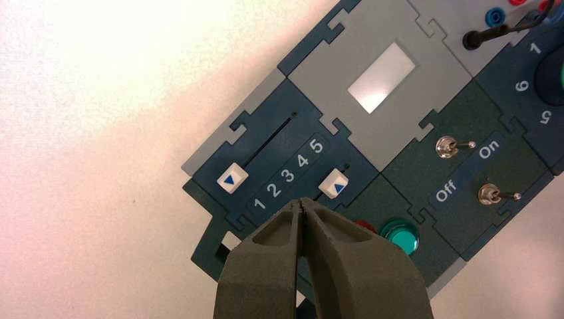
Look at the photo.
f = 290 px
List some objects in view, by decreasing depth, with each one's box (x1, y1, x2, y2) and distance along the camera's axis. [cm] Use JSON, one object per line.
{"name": "metal toggle switch", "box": [478, 183, 521, 205], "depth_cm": 21.8}
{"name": "metal toggle switch", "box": [436, 136, 476, 159], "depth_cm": 21.5}
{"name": "green push button", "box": [380, 219, 419, 255], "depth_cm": 21.4}
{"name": "black rotary knob", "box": [535, 46, 564, 106], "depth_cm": 20.4}
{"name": "black probe plug", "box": [462, 24, 510, 51], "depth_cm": 20.2}

